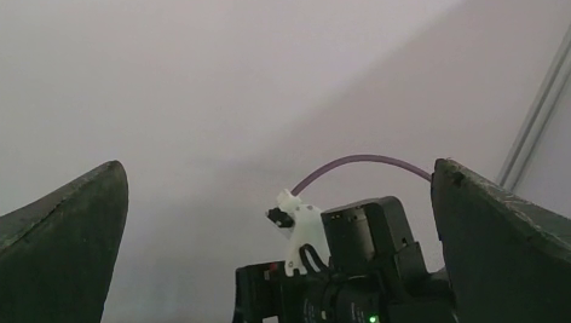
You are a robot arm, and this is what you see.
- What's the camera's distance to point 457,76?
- approximately 0.817 m
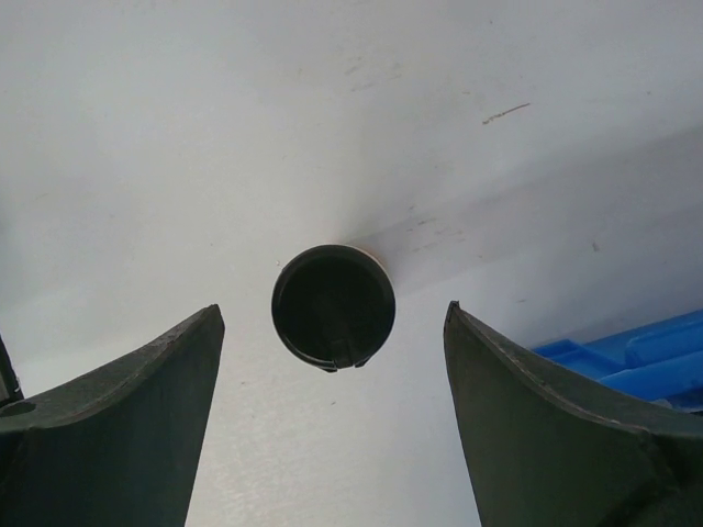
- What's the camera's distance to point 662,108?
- approximately 0.244 m
